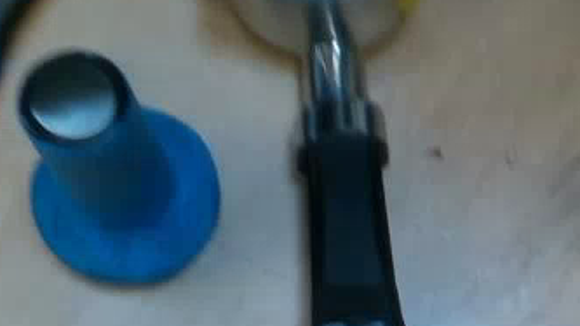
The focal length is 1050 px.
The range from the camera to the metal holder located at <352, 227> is 278 mm.
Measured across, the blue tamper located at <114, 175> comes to 48 mm.
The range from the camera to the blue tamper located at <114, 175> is 250 mm.
